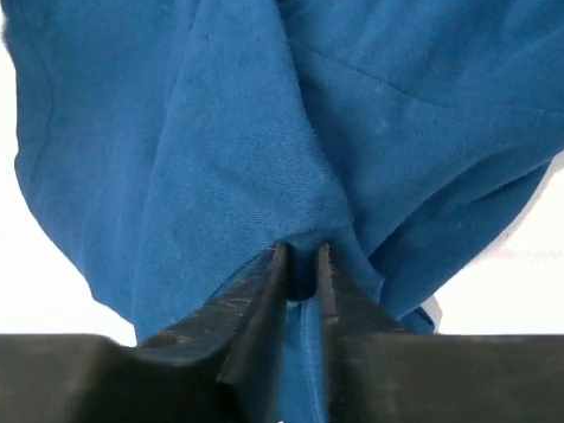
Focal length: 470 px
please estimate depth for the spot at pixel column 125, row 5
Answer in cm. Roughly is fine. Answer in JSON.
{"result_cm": 24}
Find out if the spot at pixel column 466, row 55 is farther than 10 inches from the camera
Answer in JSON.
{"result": false}
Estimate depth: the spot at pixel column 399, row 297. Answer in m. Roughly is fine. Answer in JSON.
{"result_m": 0.16}
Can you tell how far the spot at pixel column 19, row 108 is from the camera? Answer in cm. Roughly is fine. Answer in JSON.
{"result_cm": 30}
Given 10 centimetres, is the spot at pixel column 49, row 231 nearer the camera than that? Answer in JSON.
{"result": false}
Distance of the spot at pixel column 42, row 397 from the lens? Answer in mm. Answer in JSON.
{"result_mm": 33}
